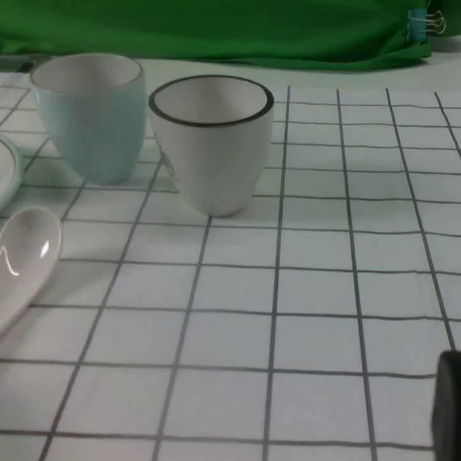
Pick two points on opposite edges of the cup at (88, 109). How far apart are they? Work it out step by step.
Real size: about 8.9 cm
Endpoints: (87, 53), (91, 181)
Size in the image = sqrt((91 - 87)^2 + (181 - 53)^2) = 128 px
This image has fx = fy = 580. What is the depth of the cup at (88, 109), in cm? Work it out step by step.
Distance from the camera = focal length * real size / size in the image = 580 * 8.9 / 128 = 40.3 cm
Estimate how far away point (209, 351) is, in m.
0.302
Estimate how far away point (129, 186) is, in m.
0.423
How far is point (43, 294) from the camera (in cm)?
33.1
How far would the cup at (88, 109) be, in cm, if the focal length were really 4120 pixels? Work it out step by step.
Distance from the camera = focal length * real size / size in the image = 4120 * 8.9 / 128 = 286.5 cm
